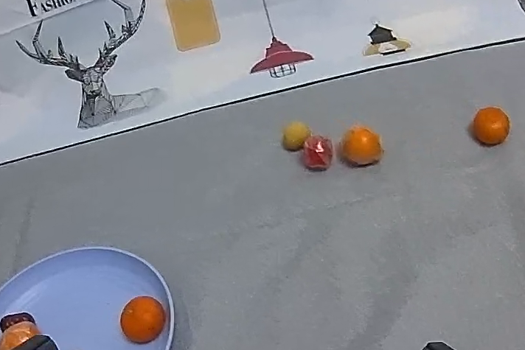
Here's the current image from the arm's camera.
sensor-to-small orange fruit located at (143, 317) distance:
42.2 centimetres
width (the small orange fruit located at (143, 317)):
3.8 centimetres
